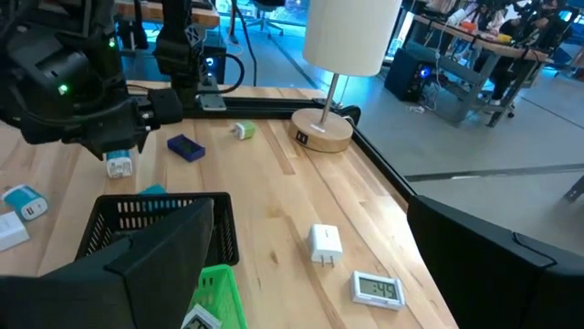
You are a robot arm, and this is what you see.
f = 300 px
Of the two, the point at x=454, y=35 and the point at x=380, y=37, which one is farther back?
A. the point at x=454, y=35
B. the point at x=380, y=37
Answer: A.
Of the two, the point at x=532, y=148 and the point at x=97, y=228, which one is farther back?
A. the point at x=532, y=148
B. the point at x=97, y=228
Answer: A.
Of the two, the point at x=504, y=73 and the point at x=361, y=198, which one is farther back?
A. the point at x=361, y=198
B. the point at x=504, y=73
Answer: B.
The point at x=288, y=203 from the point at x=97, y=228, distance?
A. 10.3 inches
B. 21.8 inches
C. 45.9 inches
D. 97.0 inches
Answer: A.
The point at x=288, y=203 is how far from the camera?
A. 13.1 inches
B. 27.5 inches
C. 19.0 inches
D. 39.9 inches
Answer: C.
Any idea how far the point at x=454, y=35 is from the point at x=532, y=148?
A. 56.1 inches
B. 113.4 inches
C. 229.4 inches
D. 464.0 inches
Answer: A.
